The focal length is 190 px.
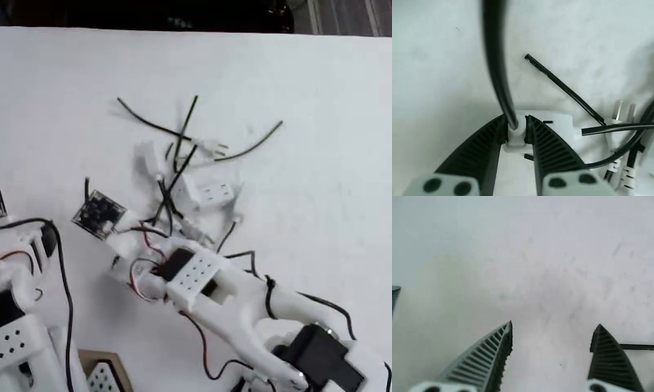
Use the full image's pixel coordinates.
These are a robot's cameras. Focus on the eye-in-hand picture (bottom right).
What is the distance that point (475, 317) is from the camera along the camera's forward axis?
0.574ft

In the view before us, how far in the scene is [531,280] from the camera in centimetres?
18.1

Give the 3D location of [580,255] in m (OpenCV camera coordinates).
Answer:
(0.061, -0.036, 0.184)

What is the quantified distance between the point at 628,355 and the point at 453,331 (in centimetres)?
15.6

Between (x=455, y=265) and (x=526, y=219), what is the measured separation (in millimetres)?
89

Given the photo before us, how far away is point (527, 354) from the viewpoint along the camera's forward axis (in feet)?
0.539

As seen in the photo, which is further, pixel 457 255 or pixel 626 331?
pixel 457 255

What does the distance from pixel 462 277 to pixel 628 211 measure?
18.2 centimetres

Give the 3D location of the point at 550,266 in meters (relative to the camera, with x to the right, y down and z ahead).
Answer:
(0.031, -0.025, 0.183)

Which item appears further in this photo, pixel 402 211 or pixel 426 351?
pixel 402 211

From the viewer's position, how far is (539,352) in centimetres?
16.4

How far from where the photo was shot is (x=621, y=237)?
0.186m

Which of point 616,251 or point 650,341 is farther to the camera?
point 616,251

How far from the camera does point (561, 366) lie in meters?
0.161

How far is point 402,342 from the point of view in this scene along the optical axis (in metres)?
0.170

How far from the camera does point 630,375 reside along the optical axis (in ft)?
0.275
